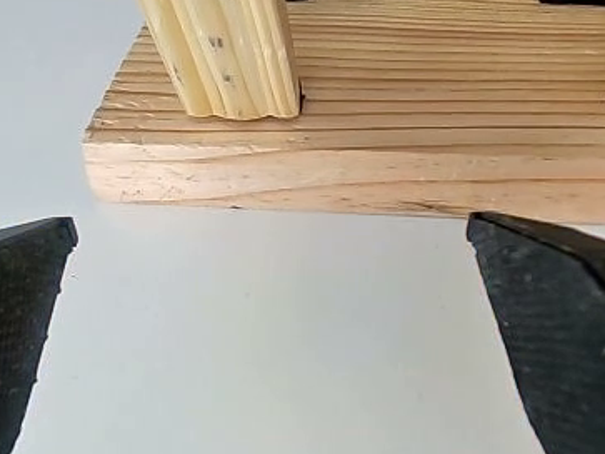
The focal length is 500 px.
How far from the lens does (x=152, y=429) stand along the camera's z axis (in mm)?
123

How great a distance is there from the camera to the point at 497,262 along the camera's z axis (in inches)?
3.62

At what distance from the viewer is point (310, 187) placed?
0.17 metres

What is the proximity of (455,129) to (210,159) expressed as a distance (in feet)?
0.26

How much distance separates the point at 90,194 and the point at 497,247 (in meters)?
0.14

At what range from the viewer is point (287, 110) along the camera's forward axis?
162mm

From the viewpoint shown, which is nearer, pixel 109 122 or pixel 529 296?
pixel 529 296

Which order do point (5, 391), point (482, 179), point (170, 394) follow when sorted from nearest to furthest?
point (5, 391) → point (170, 394) → point (482, 179)

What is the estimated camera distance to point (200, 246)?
6.43 inches

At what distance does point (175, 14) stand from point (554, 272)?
0.12m

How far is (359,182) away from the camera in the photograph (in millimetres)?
168

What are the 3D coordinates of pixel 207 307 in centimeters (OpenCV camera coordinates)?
(-2.8, 2.4, 14.7)

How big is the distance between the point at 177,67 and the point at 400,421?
11.6 centimetres

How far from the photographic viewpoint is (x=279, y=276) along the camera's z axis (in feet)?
0.52

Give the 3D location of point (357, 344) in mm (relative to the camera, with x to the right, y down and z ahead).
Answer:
(15, 32, 143)

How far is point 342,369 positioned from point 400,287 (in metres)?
0.03

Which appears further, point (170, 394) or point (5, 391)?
point (170, 394)

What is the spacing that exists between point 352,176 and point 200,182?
0.167 feet

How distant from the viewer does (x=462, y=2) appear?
9.14 inches

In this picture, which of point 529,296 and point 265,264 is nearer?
point 529,296

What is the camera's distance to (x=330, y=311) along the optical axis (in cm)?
15.0

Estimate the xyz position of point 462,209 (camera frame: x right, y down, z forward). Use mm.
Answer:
(53, -6, 175)

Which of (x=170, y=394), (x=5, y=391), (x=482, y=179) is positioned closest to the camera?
(x=5, y=391)
